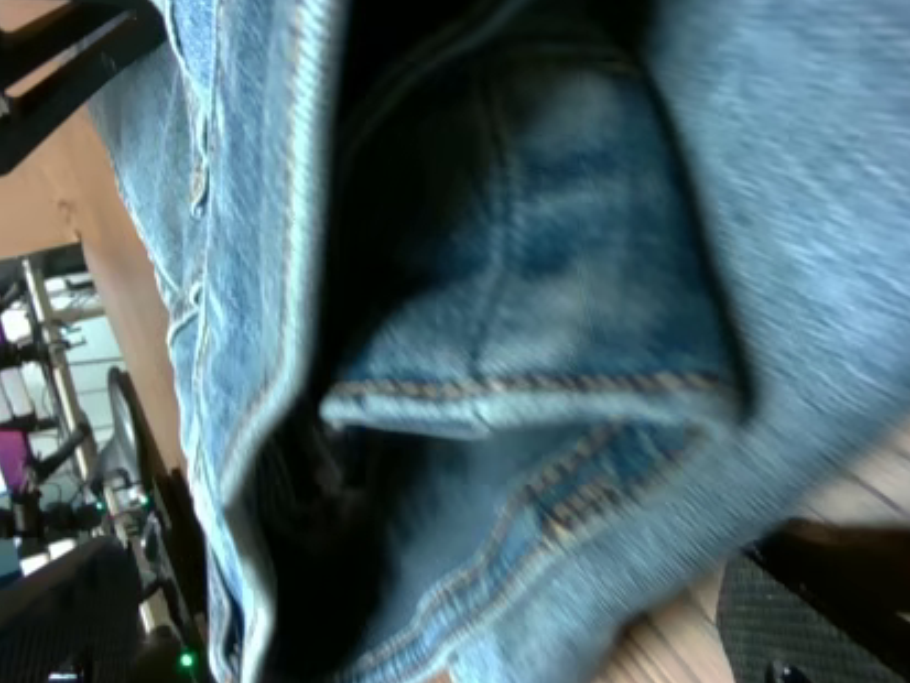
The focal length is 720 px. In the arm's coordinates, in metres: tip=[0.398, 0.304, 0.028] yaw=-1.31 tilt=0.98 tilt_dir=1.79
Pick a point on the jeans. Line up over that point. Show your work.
Jeans: at (609, 194)
Spot straight below the gripper: (618, 486)
Gap right in the image ≈ 0.015 m
Gap up in the image ≈ 0.052 m
Image right, in the arm's axes = (cos(yaw), sin(yaw)) = (cos(-1.31), sin(-1.31)) = (0.258, -0.966)
Image up, in the arm's axes = (-sin(yaw), cos(yaw)) = (0.966, 0.258)
Move = gap right × image right + gap up × image up = 0.015 × (0.258, -0.966) + 0.052 × (0.966, 0.258) = (0.054, -0.001) m
Goal = tip + move = (0.398, 0.304) + (0.054, -0.001) = (0.452, 0.303) m
Distance to move = √(0.054² + (-0.001)²) = 0.054 m
Lined up before the move (within 0.02 m)? 0.054 ≥ 0.02, so no
